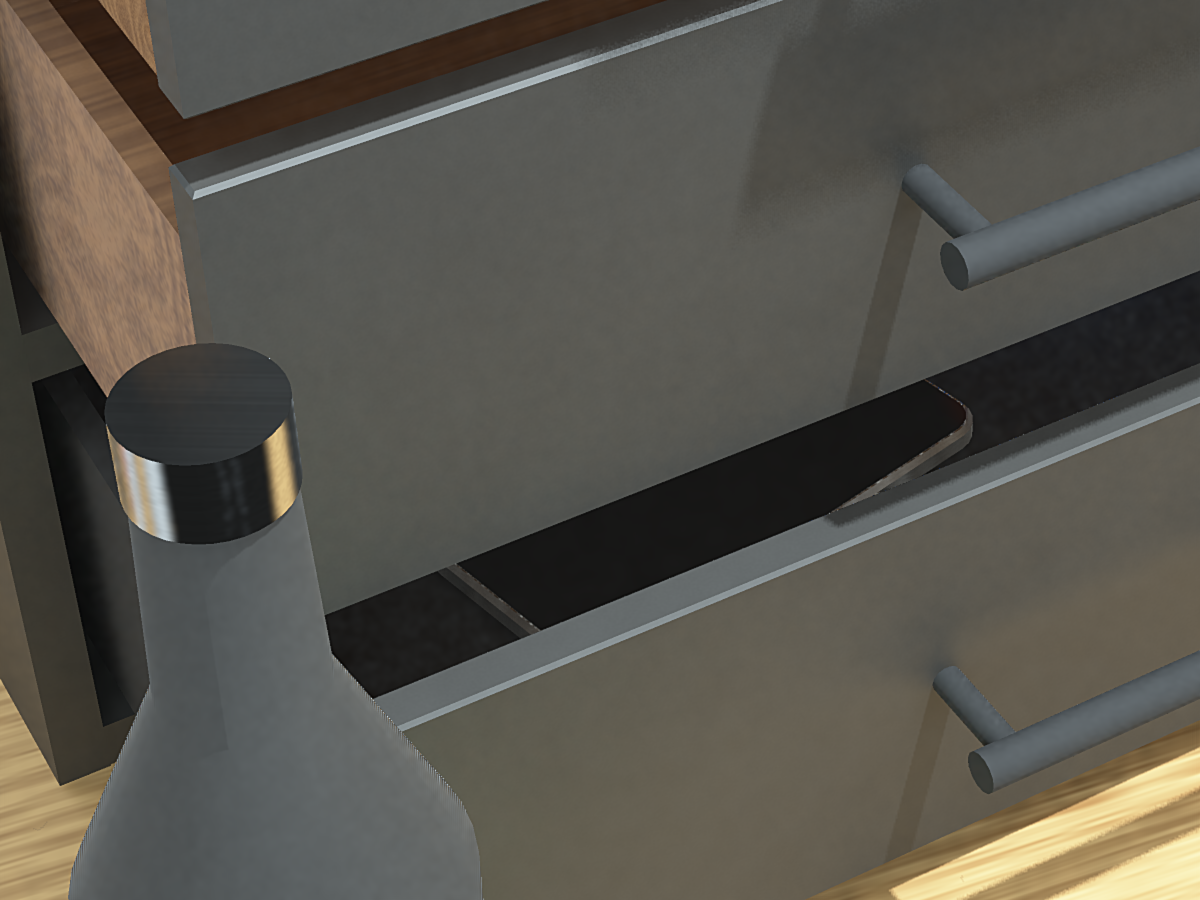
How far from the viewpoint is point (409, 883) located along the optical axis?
0.542 m

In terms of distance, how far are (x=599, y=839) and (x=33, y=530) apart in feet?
0.560

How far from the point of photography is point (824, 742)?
2.423ft

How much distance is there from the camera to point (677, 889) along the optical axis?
0.744 metres

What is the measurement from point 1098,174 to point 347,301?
0.190m

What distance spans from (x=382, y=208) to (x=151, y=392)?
0.120m

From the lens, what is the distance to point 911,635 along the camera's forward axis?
73.0cm

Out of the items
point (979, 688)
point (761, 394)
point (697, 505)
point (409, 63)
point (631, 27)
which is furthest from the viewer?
point (697, 505)

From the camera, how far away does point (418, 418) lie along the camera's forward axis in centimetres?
63.9

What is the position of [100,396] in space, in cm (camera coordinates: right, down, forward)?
(-14.7, -1.6, 90.0)

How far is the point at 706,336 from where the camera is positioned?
66.7 cm

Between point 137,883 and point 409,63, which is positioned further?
point 409,63

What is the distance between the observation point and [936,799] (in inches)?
30.56

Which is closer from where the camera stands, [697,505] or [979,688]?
[979,688]

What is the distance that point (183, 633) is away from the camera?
503 millimetres

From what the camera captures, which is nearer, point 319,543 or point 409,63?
point 319,543

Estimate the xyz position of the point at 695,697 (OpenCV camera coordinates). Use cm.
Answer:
(2.2, 5.7, 70.4)

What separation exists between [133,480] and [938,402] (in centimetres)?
45.2

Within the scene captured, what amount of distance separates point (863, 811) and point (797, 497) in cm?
13.4

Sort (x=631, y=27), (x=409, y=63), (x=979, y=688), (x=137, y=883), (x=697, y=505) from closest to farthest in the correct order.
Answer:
1. (x=137, y=883)
2. (x=631, y=27)
3. (x=979, y=688)
4. (x=409, y=63)
5. (x=697, y=505)

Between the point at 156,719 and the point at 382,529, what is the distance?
134 millimetres

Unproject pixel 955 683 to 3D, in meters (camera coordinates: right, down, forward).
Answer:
(0.086, 0.057, 0.741)

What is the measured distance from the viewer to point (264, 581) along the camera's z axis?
498 mm
